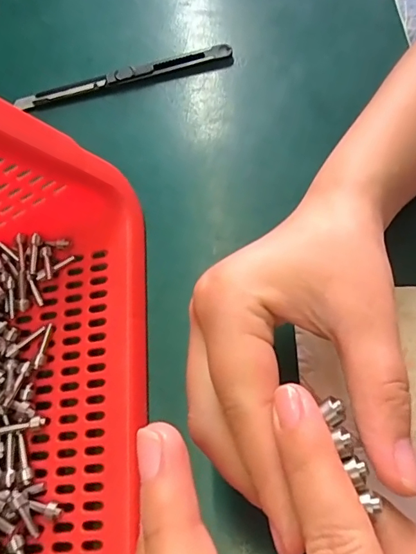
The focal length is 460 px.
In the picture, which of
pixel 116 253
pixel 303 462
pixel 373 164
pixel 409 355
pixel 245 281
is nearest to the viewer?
pixel 303 462

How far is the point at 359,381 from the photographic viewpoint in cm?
15.1

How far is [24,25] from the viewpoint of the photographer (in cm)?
32.0

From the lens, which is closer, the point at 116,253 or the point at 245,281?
the point at 245,281

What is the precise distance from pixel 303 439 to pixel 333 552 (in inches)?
1.03

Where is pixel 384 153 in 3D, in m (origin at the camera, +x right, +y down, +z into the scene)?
(0.078, -0.055, 0.190)

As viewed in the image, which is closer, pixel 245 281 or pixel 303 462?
pixel 303 462

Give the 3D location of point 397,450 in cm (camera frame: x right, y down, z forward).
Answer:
(5.7, 5.0, 14.5)

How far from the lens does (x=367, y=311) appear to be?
0.511 feet

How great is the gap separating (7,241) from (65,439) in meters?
0.111

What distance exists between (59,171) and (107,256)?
0.184 ft

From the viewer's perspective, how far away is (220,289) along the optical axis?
0.536 feet

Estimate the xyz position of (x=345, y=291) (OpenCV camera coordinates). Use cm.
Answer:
(4.8, 0.4, 16.0)

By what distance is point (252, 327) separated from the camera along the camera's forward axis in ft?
0.520

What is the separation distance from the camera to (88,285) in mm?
265

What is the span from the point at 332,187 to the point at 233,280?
63 millimetres

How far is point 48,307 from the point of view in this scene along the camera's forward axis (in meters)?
0.269

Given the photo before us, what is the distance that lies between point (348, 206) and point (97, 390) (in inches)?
6.13

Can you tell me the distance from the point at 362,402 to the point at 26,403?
17.2 cm

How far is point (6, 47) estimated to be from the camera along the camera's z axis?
0.319 meters

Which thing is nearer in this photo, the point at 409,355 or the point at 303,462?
the point at 303,462

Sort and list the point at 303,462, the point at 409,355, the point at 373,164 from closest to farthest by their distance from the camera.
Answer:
the point at 303,462 < the point at 373,164 < the point at 409,355

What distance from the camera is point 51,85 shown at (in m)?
0.306
